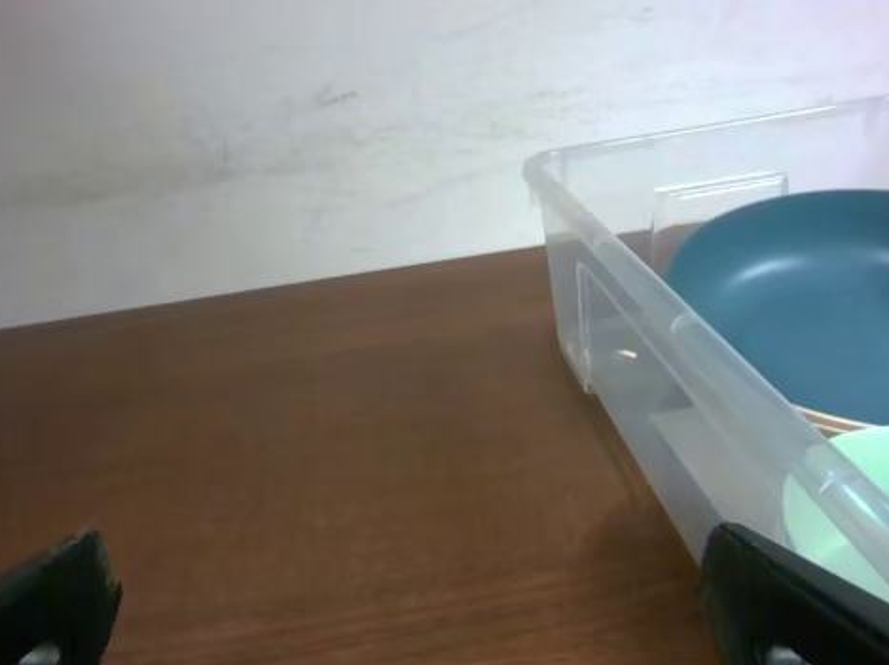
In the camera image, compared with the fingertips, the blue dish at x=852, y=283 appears higher.
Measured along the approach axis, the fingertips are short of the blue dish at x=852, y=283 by 29.2 cm.
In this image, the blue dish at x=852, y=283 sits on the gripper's right.
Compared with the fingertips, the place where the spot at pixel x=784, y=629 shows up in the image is lower.
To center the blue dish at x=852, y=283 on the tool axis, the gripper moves 27.6 cm right and 6.3 cm down.
